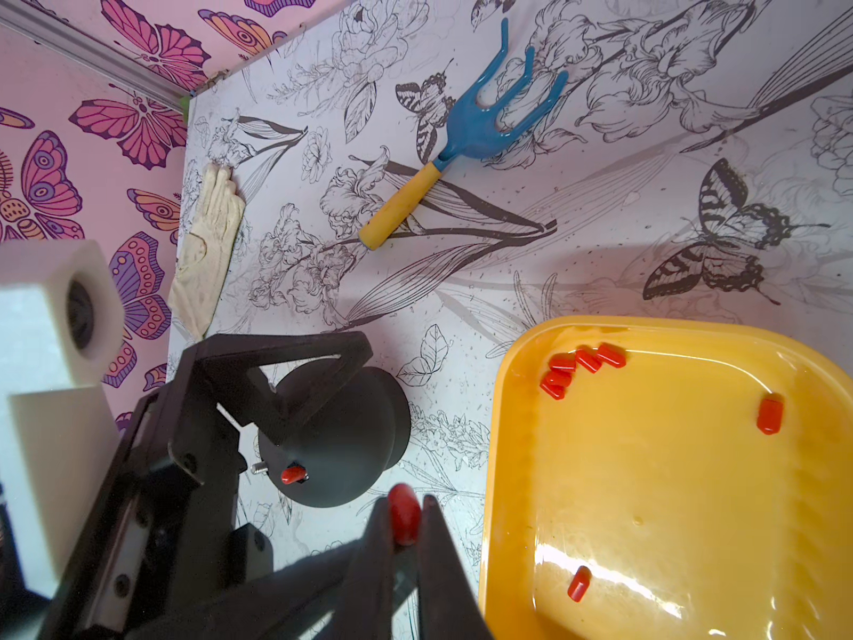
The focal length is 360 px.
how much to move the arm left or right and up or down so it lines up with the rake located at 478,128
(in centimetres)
Right: 6.4 cm and up: 8.2 cm

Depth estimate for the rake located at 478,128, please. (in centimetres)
32.0 cm

